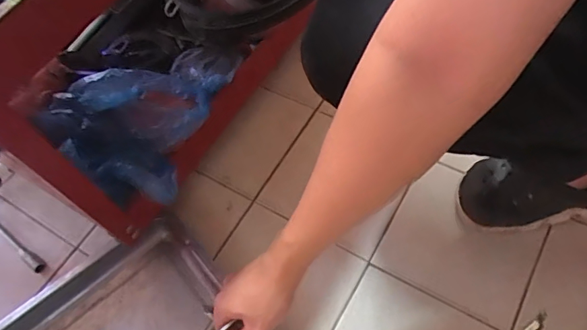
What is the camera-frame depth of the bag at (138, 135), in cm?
62.2
